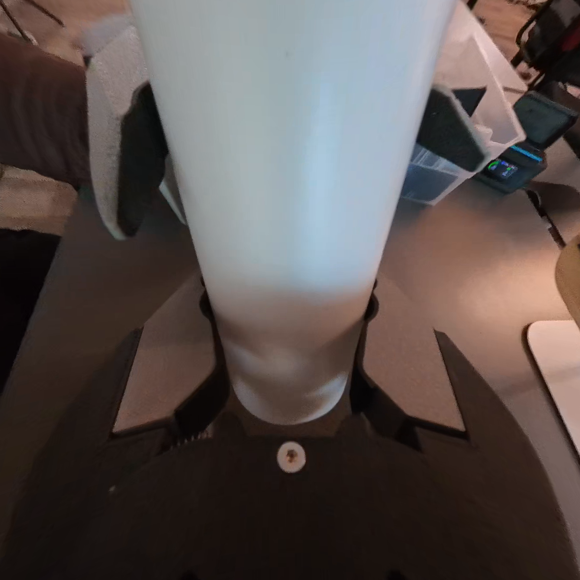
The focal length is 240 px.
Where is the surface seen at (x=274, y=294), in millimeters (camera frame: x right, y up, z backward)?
(-5, -1, -74)

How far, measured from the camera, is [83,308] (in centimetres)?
19.2

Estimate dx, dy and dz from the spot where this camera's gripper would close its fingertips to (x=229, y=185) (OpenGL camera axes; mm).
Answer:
(-13, 10, 97)

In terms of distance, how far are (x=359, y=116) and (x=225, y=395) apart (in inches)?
3.22

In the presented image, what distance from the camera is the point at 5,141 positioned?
206 mm

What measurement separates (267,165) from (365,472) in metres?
0.065

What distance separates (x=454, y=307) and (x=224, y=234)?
0.277 metres

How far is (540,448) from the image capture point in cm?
21.5

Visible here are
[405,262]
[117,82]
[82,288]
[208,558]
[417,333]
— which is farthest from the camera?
[405,262]

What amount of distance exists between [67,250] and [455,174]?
393 millimetres

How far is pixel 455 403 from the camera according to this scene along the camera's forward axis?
6.4 centimetres

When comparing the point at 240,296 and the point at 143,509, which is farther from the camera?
the point at 240,296

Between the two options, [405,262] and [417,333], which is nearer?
[417,333]

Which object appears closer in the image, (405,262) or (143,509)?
(143,509)

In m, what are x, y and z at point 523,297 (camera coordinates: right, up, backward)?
(0.272, -0.009, -0.284)

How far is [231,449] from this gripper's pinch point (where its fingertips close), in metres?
0.113

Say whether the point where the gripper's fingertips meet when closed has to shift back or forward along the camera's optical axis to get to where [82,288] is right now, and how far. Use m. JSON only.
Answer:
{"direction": "forward", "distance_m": 0.045}

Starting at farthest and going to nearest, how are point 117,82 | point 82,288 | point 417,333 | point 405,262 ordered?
point 405,262
point 82,288
point 417,333
point 117,82

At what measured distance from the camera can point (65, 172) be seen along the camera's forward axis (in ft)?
0.740

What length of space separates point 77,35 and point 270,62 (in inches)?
98.96

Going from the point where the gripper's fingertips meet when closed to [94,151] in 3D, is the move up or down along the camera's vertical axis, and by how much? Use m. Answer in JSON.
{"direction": "up", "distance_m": 0.018}

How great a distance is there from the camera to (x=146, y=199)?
0.061 metres

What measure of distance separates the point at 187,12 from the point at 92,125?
0.131ft

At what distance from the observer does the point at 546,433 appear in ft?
0.728

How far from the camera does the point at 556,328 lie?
10.60 inches

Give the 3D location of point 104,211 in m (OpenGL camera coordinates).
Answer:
(-0.039, 0.017, -0.051)

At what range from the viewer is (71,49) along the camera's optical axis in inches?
56.81
